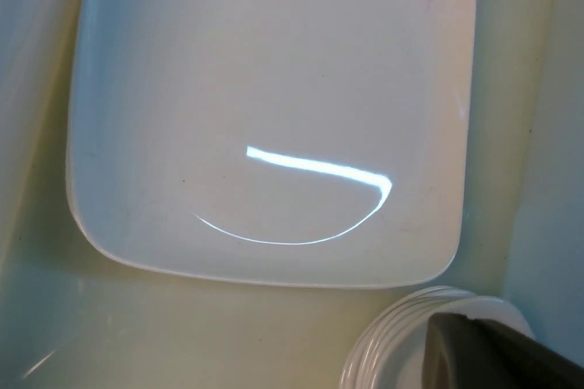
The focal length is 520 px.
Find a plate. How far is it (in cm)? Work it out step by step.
Position in the image: (271, 145)
Opposite edges: (68, 137), (466, 144)
Size in pixels = √((466 - 68)² + (144 - 137)²) = 398 px
Actual size ≈ 24.4 cm
Distance = focal length × actual size / size in pixels = 520 × 24.4 / 398 = 31.9 cm
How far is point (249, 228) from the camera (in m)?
0.31
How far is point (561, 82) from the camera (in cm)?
39.9
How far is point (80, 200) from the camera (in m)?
0.26
